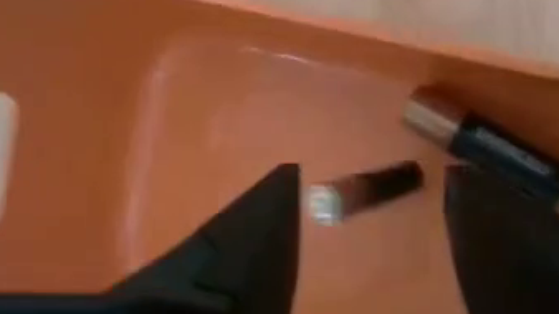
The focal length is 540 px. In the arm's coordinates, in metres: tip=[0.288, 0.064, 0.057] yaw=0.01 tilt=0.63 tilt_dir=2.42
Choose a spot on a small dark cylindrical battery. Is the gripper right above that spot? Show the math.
Small dark cylindrical battery: pixel (473, 137)
Going straight down, the gripper lands at: (458, 159)
Offset right in the image ≈ 0.007 m
Offset up in the image ≈ 0.007 m
Image right, in the arm's axes = (cos(yaw), sin(yaw)) = (cos(0.01), sin(0.01)) = (1.000, 0.010)
Image up, in the arm's axes = (-sin(yaw), cos(yaw)) = (-0.010, 1.000)
Move = offset right × image right + offset up × image up = 0.007 × (1.000, 0.010) + 0.007 × (-0.010, 1.000) = (0.007, 0.007) m
New position = tip + move = (0.288, 0.064) + (0.007, 0.007) = (0.295, 0.071) m
Length of the move = √(0.007² + 0.007²) = 0.010 m
Lined up (within 0.02 m)? 0.010 < 0.02, so yes
